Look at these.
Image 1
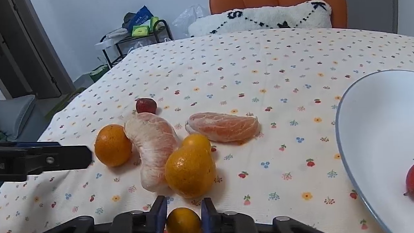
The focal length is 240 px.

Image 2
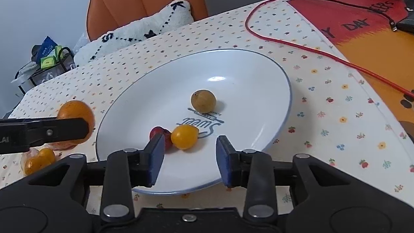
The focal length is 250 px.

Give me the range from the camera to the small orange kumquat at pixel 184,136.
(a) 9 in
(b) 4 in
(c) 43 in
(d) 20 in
(a) 9 in
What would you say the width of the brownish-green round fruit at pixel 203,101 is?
1 in
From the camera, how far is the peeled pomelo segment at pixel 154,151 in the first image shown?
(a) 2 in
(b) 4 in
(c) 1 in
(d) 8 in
(d) 8 in
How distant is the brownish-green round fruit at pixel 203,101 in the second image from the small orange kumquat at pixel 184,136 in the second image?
2 in
